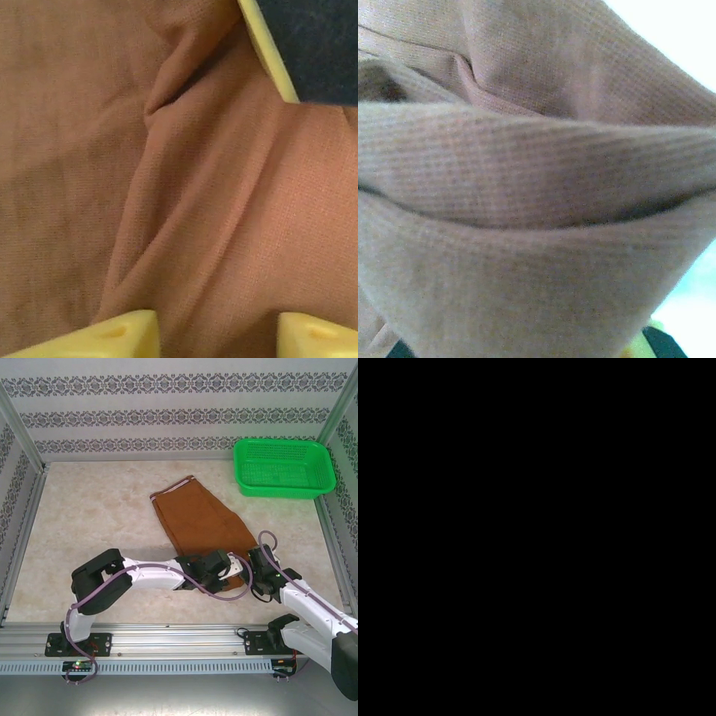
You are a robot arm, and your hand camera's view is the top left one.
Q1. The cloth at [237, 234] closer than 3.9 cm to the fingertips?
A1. Yes

